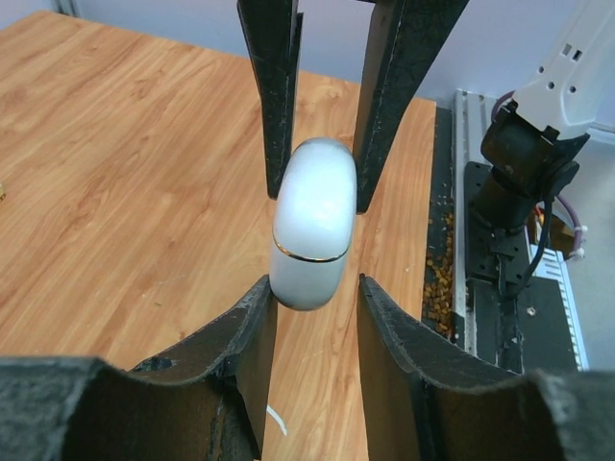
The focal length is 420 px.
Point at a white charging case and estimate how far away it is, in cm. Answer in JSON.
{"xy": [315, 211], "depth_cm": 10.7}
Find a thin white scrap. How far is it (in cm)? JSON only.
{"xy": [276, 418], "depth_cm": 32.5}
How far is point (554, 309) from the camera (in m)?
0.43
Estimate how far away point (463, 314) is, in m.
0.41
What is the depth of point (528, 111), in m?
0.39
